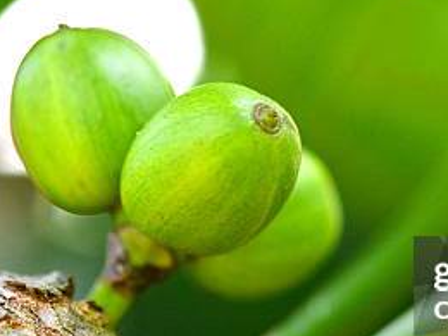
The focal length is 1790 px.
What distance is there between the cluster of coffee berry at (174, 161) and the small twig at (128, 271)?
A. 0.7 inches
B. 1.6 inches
A.
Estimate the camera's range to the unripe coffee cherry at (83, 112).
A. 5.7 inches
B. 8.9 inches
A.
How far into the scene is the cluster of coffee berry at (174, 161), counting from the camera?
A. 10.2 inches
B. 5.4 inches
B.
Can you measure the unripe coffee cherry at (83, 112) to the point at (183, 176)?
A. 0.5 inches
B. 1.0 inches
A.
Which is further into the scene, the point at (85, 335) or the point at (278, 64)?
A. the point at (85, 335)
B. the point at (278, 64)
B.
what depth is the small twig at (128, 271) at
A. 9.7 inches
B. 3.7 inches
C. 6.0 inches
C.
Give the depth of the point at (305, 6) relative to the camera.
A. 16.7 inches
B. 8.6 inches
B.
